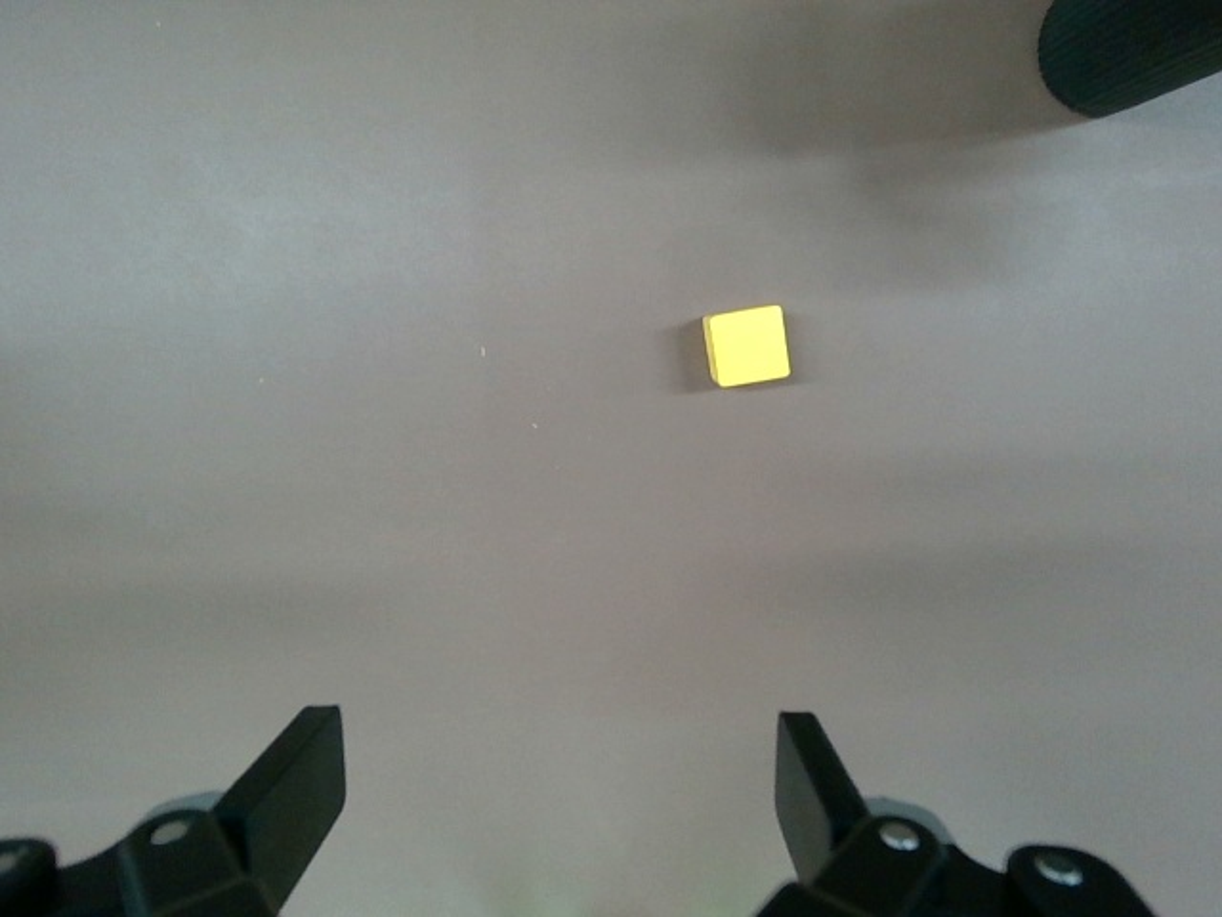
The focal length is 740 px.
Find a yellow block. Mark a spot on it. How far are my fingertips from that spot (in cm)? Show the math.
Where the fingertips would meet: pixel (567, 730), depth ≈ 16.4 cm
Yellow block: pixel (749, 352), depth ≈ 50.8 cm
Forward = object depth − fingertip depth = 50.8 − 16.4 = 34.4 cm
Right of the fingertips ≈ 10.3 cm
Down from the fingertips ≈ -13.5 cm
Total distance = √(forward² + right² + down²) = √(34.4² + 10.3² + (-13.5)²) = 38.4 cm
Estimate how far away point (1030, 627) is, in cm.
59.8
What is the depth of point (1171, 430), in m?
0.56
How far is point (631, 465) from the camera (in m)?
0.58
